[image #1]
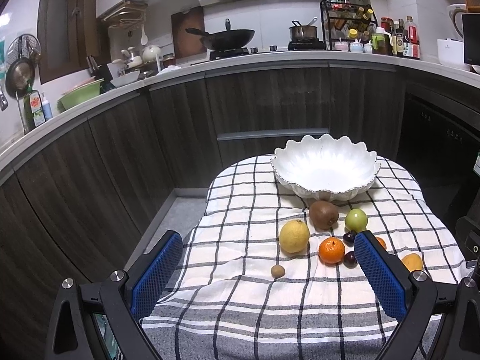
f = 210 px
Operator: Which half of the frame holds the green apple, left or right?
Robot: right
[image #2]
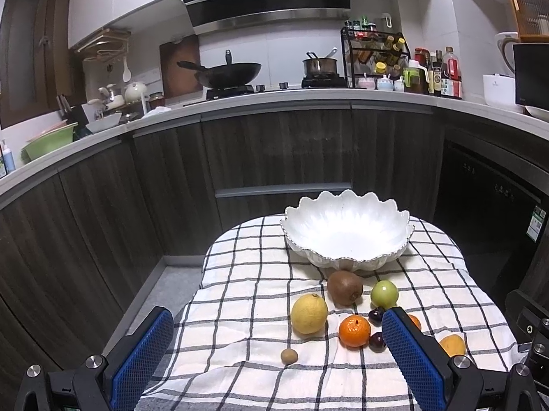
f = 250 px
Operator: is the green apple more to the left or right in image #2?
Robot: right
